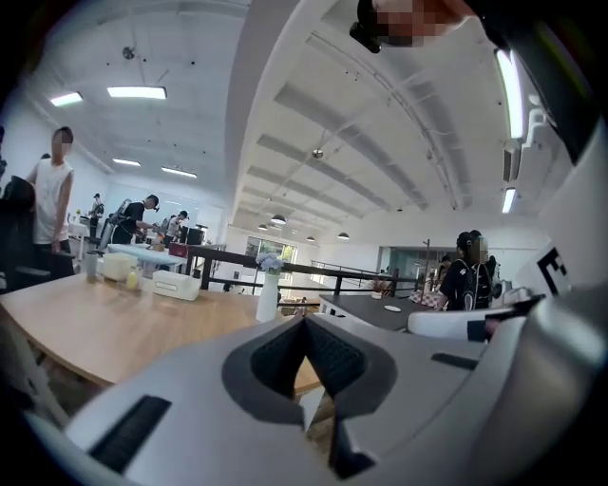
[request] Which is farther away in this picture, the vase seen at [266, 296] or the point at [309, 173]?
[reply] The point at [309, 173]
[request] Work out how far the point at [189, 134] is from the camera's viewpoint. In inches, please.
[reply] 109.1 in
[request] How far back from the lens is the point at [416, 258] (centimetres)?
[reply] 506.4 cm
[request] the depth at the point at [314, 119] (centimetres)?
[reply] 210.9 cm
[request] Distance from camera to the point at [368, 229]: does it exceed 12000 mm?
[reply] No
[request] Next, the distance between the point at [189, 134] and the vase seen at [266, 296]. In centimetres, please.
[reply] 489.6 cm
